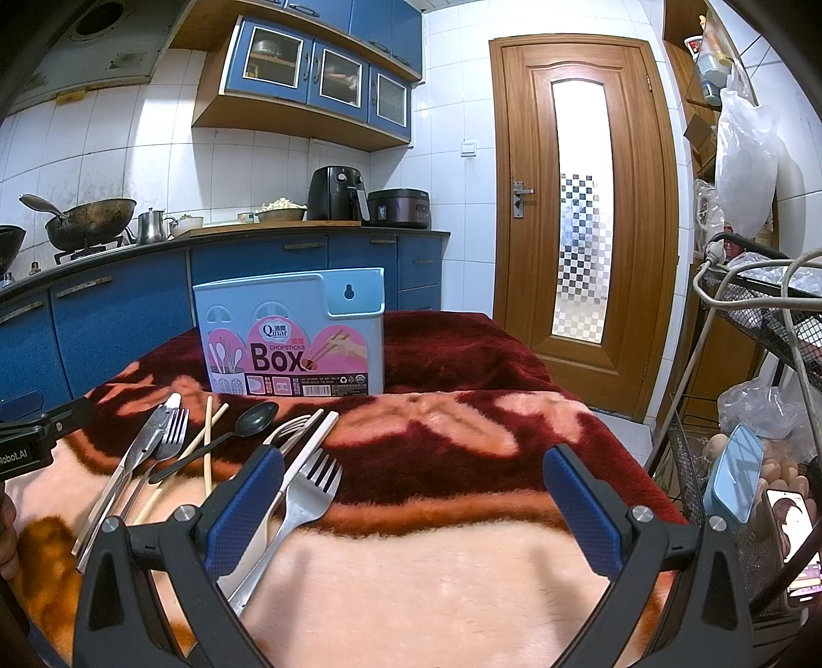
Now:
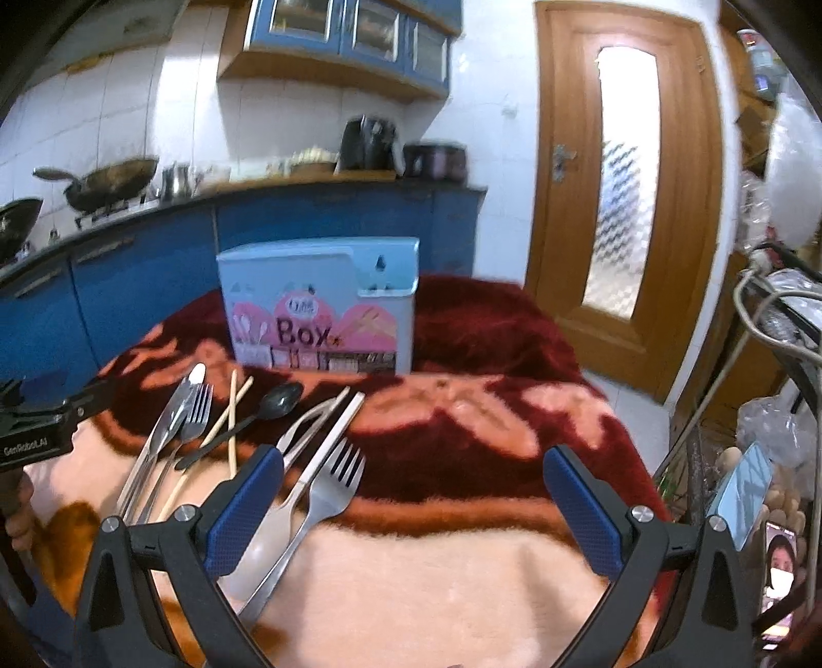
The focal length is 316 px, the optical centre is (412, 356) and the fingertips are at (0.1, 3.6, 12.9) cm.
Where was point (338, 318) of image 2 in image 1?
[310, 340]
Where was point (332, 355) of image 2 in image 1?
[305, 380]
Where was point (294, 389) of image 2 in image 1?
[270, 408]
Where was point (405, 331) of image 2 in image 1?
[375, 352]
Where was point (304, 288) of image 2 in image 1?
[277, 312]
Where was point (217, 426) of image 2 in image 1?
[192, 444]
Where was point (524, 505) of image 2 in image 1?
[510, 498]
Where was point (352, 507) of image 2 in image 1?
[331, 512]
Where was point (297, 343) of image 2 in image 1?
[271, 368]
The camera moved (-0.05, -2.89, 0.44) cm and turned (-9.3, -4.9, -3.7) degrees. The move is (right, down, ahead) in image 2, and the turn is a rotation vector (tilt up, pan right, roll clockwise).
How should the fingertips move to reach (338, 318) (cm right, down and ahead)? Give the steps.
Same point in image 1: (310, 340)
Lens distortion: small
Corrected for the turn = (310, 340) rotated by (9.3, 4.9, 3.7) degrees = (340, 283)
Disparity in y = 283 − 318 = -35 px
Pixels from centre = 283 − 356 = -73 px
Depth = (focal length × move down − pixels from centre × move ahead) ÷ disparity = (316 × (-2.89) − (-73) × 0.44) ÷ (-35) = (-913.24 − (-32.12)) ÷ (-35) = -881.12 ÷ (-35) = 25.2 cm
Right of the camera = (x − centre x) × depth ÷ focal length = (338 − 412) × 25.2 ÷ 316 = -5.9 cm
Down from the camera = (y − centre y) × depth ÷ focal length = (318 − 356) × 25.2 ÷ 316 = -3.0 cm
Offset = (right, down, depth) − fingertips = (-5.9, -3.0, 25.2) − (0.1, 3.6, 12.9) = (-6.0, -6.6, 12.3) cm
Between the fingers? no
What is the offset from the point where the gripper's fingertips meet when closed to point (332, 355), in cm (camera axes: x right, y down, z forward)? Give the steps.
Same point in image 1: (305, 380)
Lens distortion: small
Corrected for the turn = (305, 380) rotated by (9.3, 4.9, 3.7) degrees = (335, 323)
Disparity in y = 323 − 355 = -32 px
Pixels from centre = 323 − 356 = -33 px
Depth = (focal length × move down − pixels from centre × move ahead) ÷ disparity = (316 × (-2.89) − (-33) × 0.44) ÷ (-32) = (-913.24 − (-14.52)) ÷ (-32) = -898.72 ÷ (-32) = 28.1 cm
Right of the camera = (x − centre x) × depth ÷ focal length = (332 − 412) × 28.1 ÷ 316 = -7.1 cm
Down from the camera = (y − centre y) × depth ÷ focal length = (355 − 356) × 28.1 ÷ 316 = -0.1 cm
Offset = (right, down, depth) − fingertips = (-7.1, -0.1, 28.1) − (0.1, 3.6, 12.9) = (-7.2, -3.7, 15.2) cm
Between the fingers? no
